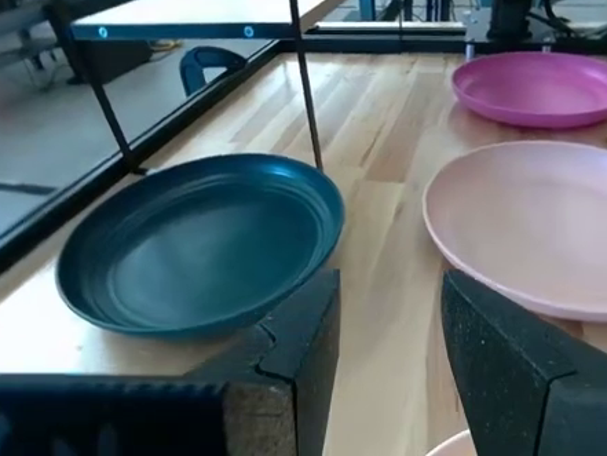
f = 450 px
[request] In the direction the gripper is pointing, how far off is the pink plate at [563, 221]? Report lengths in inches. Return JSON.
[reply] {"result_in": 8.8}
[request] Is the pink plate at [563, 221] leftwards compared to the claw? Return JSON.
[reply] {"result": false}
